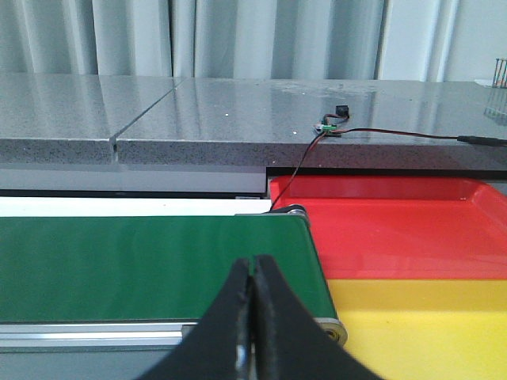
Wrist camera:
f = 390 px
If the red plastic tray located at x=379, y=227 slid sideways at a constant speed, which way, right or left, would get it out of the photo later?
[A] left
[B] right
A
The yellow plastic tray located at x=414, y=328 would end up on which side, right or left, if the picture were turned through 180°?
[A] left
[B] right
A
